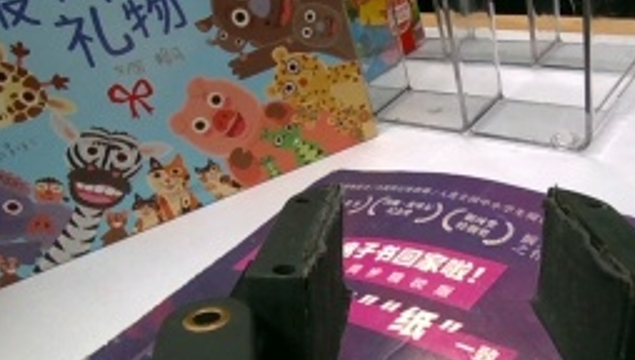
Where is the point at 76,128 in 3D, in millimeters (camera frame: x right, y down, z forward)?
(-130, -27, 323)

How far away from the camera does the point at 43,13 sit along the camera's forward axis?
11.64 inches

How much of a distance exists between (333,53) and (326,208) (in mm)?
258

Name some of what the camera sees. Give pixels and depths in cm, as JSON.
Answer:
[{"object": "magazine", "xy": [433, 326], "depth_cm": 16.4}]

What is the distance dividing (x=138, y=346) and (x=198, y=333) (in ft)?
0.586

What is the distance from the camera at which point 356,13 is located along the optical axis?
1.424 feet

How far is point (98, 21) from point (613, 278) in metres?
0.294

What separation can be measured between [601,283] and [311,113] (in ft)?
0.952

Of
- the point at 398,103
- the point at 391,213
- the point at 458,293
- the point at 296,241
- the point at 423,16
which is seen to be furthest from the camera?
the point at 423,16

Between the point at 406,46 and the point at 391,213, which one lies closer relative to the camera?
the point at 391,213

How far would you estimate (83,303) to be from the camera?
0.314 meters

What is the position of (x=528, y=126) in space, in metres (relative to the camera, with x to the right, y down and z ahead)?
(0.130, -0.033, 0.321)

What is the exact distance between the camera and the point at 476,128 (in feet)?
1.101

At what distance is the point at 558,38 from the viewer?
16.07 inches

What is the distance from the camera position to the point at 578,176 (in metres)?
0.271

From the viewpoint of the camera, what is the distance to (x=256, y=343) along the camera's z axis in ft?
0.246

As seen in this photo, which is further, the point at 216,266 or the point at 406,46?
the point at 406,46

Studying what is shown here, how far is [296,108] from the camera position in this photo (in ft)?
1.149
